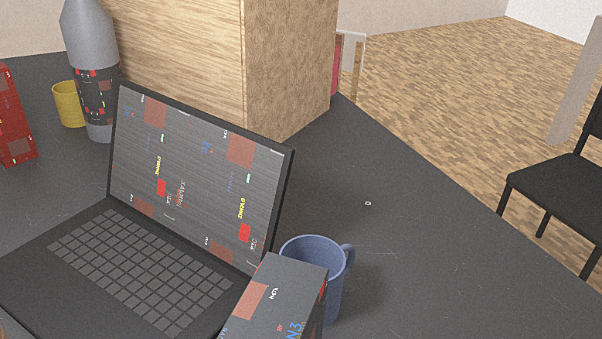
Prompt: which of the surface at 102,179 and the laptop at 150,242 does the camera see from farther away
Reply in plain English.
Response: Out of the surface at 102,179 and the laptop at 150,242, the one further from the camera is the surface at 102,179.

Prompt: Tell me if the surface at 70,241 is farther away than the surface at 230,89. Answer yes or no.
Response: no

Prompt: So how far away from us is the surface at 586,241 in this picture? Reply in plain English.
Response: The z-distance from the camera to the surface at 586,241 is 2.169 meters.

